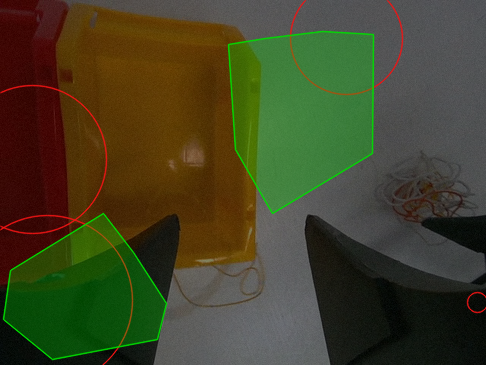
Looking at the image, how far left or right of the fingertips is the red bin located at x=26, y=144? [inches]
left 6.5 in
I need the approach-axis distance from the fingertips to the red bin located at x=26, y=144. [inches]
3.3 in
